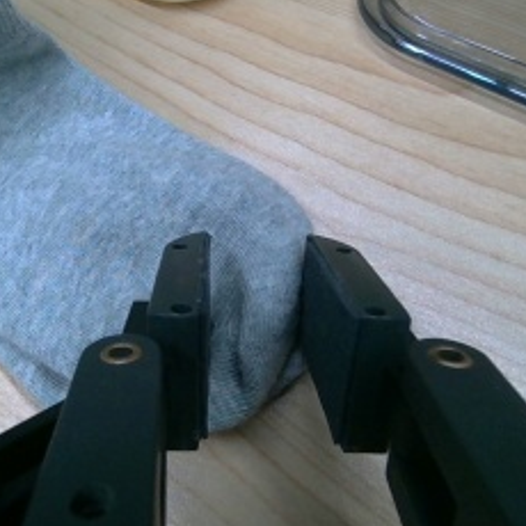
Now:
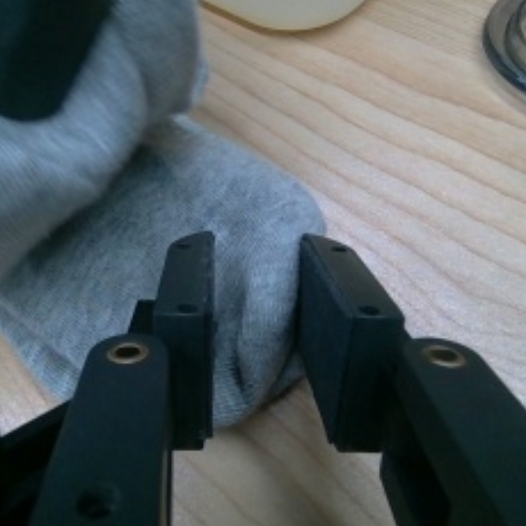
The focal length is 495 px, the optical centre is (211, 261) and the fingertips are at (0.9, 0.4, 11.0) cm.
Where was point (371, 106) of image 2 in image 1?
[256, 69]
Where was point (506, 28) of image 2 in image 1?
out of view
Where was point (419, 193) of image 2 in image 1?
[298, 146]
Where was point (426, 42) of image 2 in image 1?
[309, 4]
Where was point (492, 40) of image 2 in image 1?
[366, 3]
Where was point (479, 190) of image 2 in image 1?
[350, 140]
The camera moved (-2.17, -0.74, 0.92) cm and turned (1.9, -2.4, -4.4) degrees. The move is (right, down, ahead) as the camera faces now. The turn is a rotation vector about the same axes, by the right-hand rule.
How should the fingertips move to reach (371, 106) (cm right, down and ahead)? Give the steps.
Match in image 1: (256, 69)
Lens distortion: small
Without the rotation = (256, 69) rotated by (-1.9, 2.4, 4.4) degrees = (290, 91)
Shift in x = 290 - 371 = -81 px
Pixels from centre = 290 - 211 = 79 px
Depth = (focal length · move right - pixels from centre · move ahead) / shift = (495 · (-2.17) - 79 · 0.92) / (-81) = (-1074.15 - 72.68) / (-81) = -1146.83 / (-81) = 14.2 cm
Right of the camera = (x - centre x) · depth / focal length = (371 - 211) · 14.2 / 495 = 4.6 cm
Down from the camera = (y - centre y) · depth / focal length = (106 - 261) · 14.2 / 495 = -4.4 cm
From the fingertips = (right, down, depth) - fingertips = (4.6, -4.4, 14.2) - (0.9, 0.4, 11.0) = (3.7, -4.8, 3.2) cm
Is that point where the fingertips would close? no
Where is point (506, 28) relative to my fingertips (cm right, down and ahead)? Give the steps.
Match in image 1: out of view, so can't triangulate
Depth ≈ 14.4 cm
Right of the camera ≈ 8.7 cm
Down from the camera ≈ -6.9 cm
From the fingertips = (right, down, depth) - fingertips = (8.7, -6.9, 14.4) - (0.9, 0.4, 11.0) = (7.8, -7.3, 3.4) cm
Is that point where the fingertips would close? no
